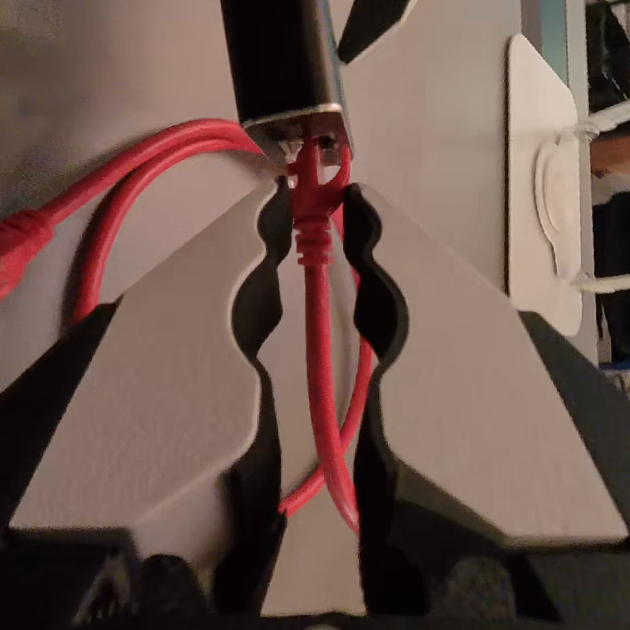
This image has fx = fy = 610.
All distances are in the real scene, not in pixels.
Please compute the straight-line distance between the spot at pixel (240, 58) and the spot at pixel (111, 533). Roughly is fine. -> Roughly 0.09 metres.
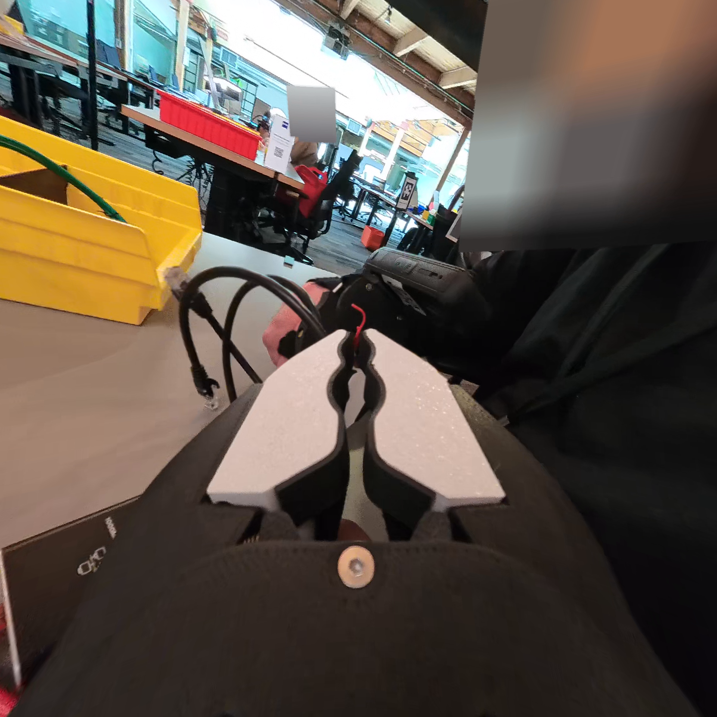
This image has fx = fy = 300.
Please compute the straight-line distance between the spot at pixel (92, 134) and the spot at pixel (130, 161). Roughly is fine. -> Roughly 0.90 metres.
